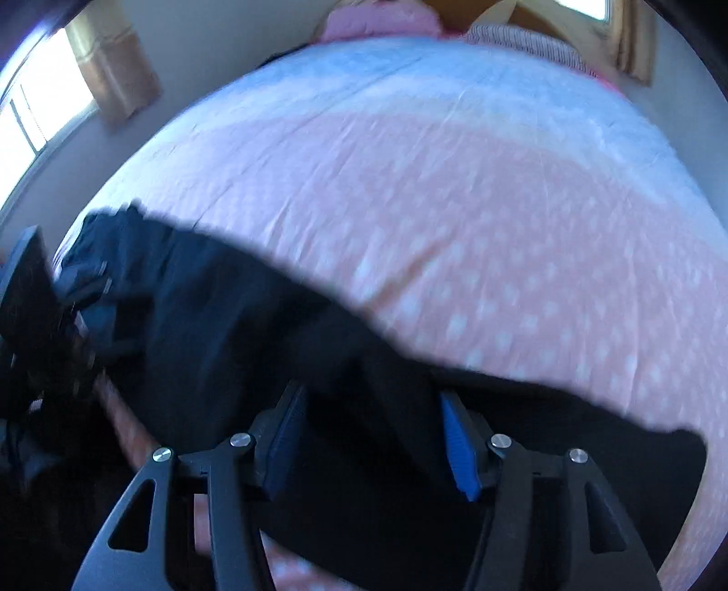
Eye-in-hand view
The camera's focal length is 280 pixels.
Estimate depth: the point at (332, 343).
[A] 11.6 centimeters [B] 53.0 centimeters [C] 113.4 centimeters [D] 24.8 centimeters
[A] 11.6 centimeters
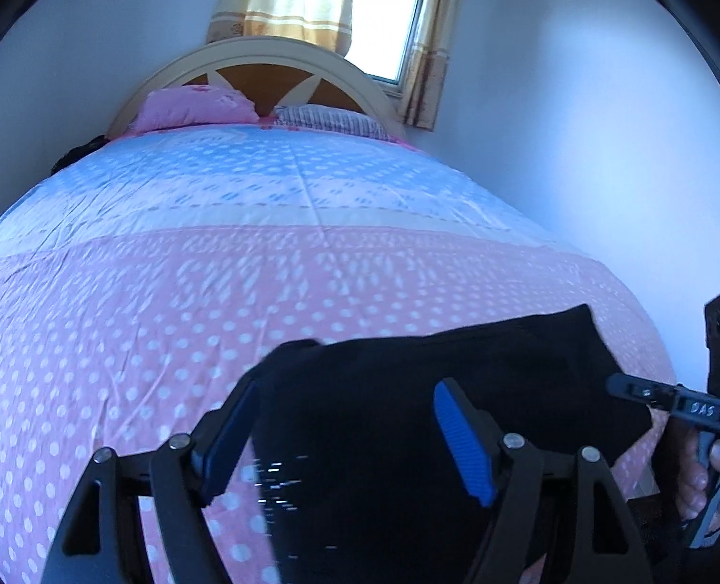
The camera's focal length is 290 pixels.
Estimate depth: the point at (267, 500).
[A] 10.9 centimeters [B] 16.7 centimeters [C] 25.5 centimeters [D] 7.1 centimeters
[A] 10.9 centimeters
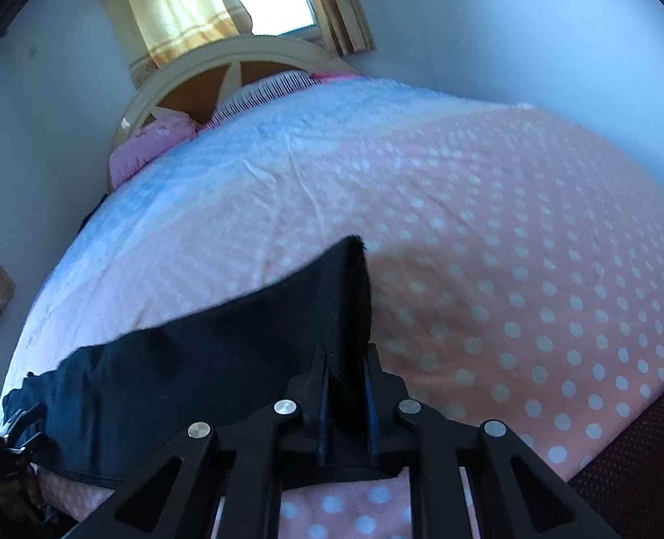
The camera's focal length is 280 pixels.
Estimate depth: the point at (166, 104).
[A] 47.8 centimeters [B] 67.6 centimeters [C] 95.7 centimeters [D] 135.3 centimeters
[D] 135.3 centimeters
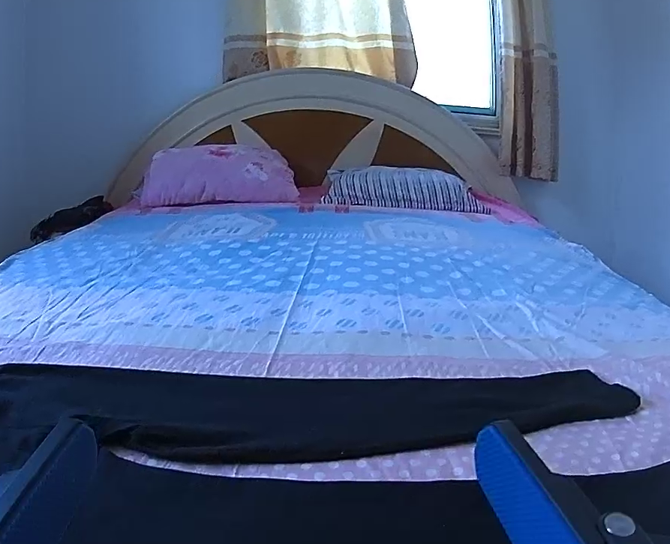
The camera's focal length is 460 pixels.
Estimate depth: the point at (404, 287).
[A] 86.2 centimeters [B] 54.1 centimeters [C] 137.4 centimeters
[A] 86.2 centimeters
